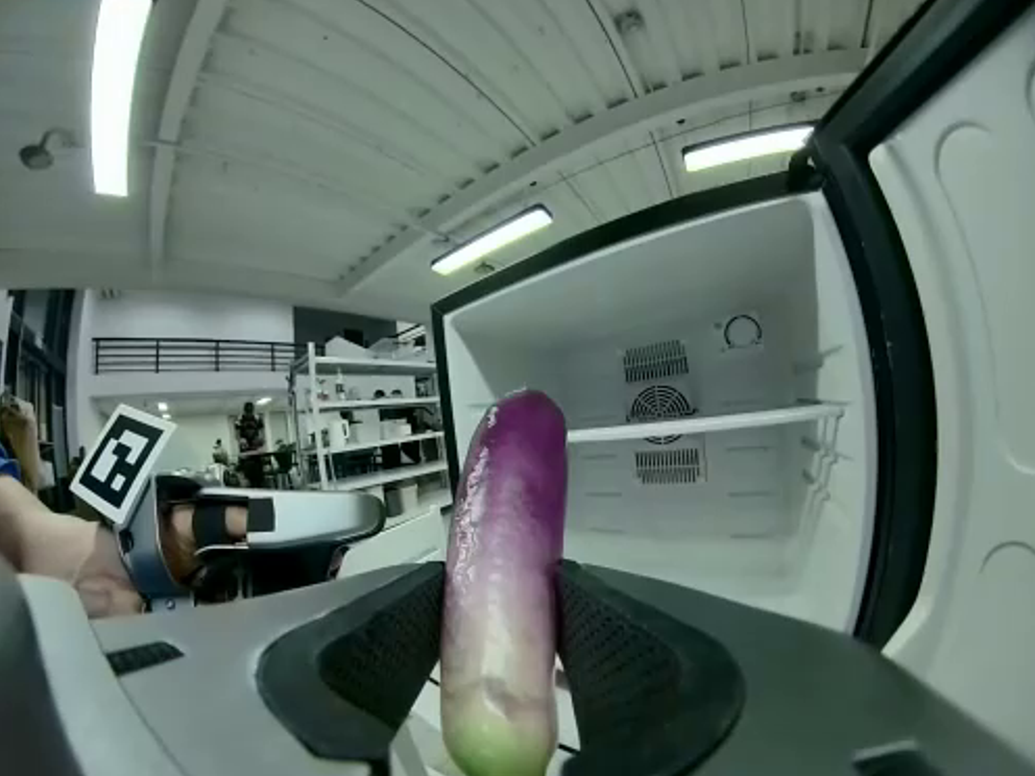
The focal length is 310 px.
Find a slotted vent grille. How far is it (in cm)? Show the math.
Pixel: (656, 361)
Endpoints: (624, 367), (684, 356)
Apparent size = √((684 − 624)² + (367 − 356)²) = 61 px
Physical size ≈ 8.4 cm
Depth = focal length × physical size ÷ apparent size = 310 × 8.4 ÷ 61 = 42.7 cm
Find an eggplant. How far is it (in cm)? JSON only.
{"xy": [508, 524], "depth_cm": 9.8}
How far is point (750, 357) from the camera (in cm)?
33.3
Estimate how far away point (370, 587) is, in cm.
7.6
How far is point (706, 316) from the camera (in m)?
0.360
